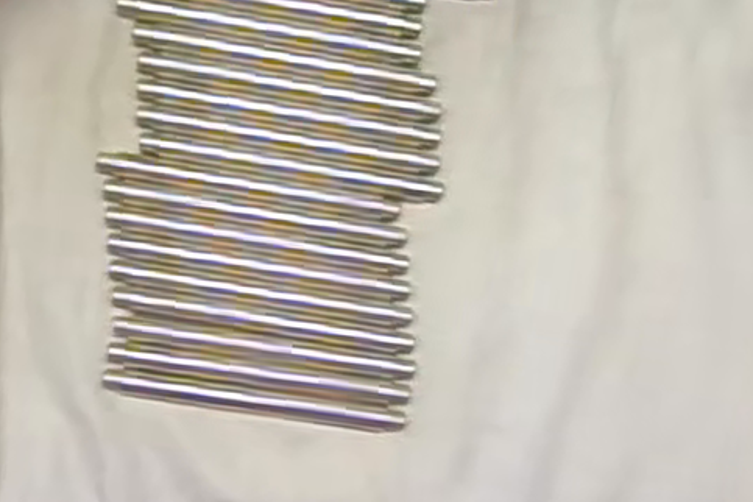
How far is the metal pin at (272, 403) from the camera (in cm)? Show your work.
Endpoints: (106, 389), (408, 412)
True span: about 9.4 cm
Apparent span = sqrt((408 - 106)^2 + (412 - 389)^2) = 303 px
Focal length: about 1170 px
Depth = focal length * true span / apparent span = 1170 * 9.4 / 303 = 36.3 cm
